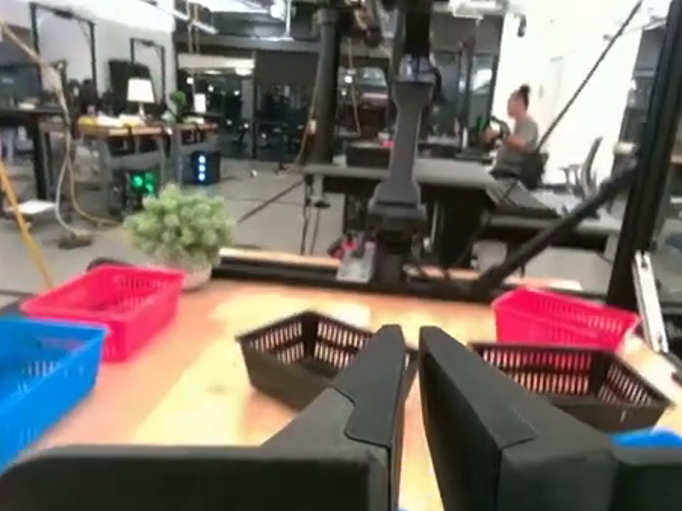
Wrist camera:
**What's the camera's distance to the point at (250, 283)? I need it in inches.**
Roughly 31.1 in.

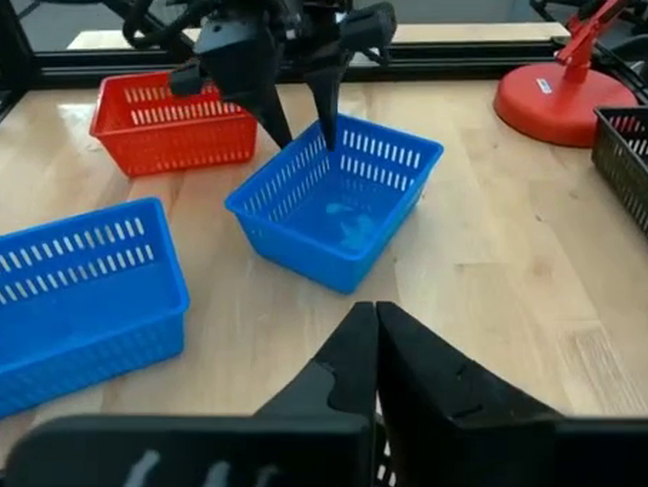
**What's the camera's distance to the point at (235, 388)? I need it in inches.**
Roughly 11.4 in.

